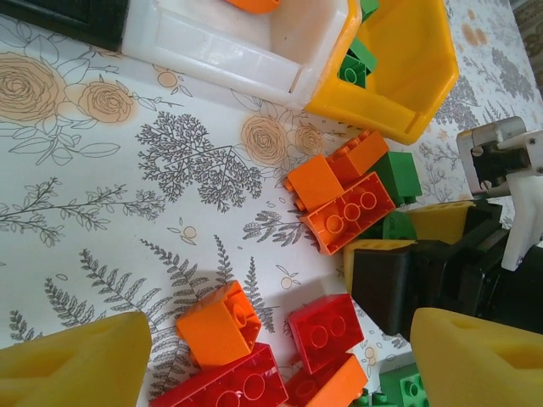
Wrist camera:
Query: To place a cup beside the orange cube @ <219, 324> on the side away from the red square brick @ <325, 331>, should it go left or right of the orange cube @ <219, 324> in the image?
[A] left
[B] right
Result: [A] left
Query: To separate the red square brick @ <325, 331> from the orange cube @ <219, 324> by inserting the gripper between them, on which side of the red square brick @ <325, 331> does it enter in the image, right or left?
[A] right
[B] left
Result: [B] left
